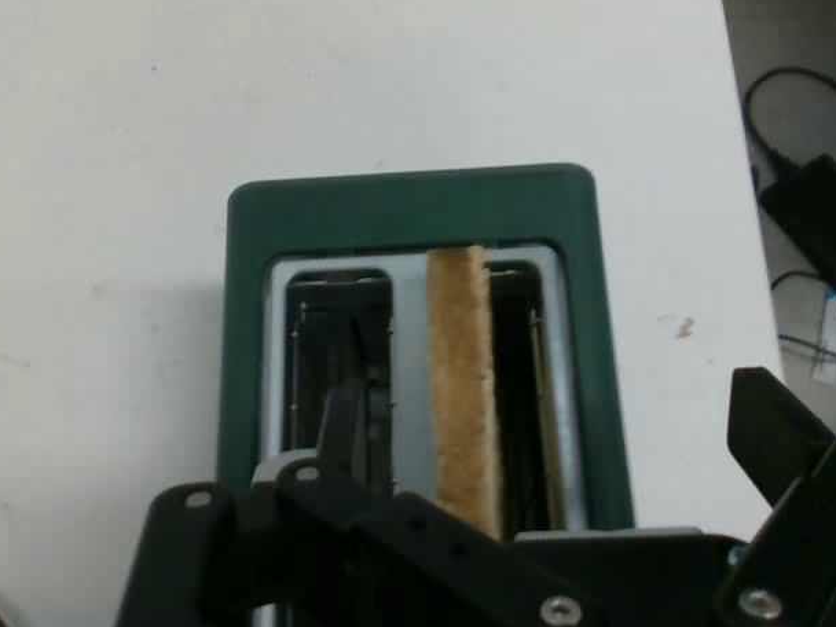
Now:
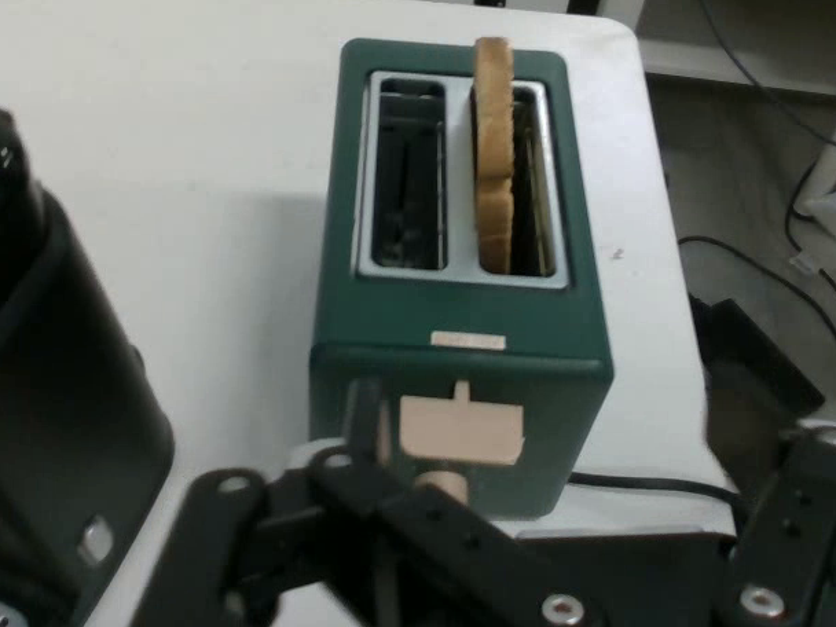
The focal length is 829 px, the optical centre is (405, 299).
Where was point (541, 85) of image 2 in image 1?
[547, 250]
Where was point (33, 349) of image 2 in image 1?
out of view
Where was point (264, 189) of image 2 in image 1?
[195, 278]
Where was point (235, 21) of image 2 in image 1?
out of view
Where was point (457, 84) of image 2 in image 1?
[409, 268]
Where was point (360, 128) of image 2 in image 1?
[259, 389]
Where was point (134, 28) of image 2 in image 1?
[0, 24]
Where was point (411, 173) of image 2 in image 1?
[369, 342]
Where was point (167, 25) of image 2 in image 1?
[43, 11]
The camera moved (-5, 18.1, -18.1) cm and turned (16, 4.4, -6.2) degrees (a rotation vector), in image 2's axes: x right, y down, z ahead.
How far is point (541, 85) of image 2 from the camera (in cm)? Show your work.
Match in image 1: (547, 250)
Lens distortion: small
Without the rotation = (547, 250) rotated by (-16, -4.4, 6.2) degrees = (476, 496)
Shift in y = 496 - 85 = 411 px
Pixels from centre = 496 - 299 = 197 px
Depth = (focal length * move down - pixels from centre * move ahead) / shift = (829 * 18.1 - 197 * (-18.1)) / 411 = (15004.9 - (-3565.7)) / 411 = 18570.6 / 411 = 45.2 cm
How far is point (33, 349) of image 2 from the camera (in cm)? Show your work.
Match in image 1: out of view, so can't triangulate
Estimated depth ~ 31.1 cm
